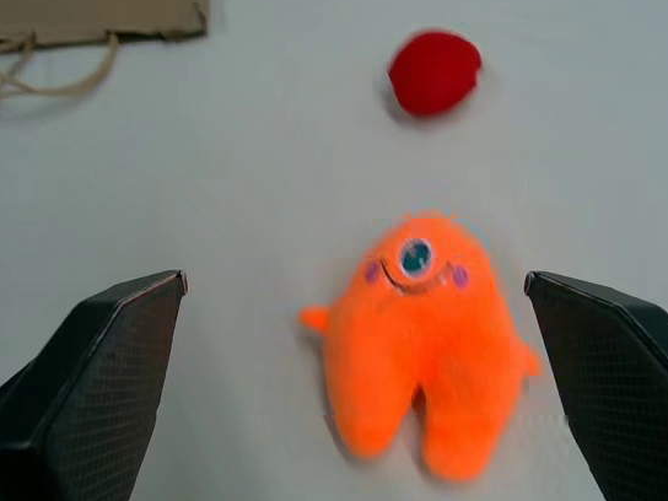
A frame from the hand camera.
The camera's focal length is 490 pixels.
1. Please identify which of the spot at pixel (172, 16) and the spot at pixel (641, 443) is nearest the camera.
spot at pixel (641, 443)
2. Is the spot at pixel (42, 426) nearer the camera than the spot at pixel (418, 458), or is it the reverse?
spot at pixel (42, 426)
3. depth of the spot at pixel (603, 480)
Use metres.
0.078
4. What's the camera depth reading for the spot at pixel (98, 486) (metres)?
0.066
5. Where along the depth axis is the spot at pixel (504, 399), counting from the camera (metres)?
0.194
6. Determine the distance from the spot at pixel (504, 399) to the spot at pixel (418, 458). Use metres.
0.053
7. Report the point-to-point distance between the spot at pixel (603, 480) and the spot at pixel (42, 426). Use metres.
0.082
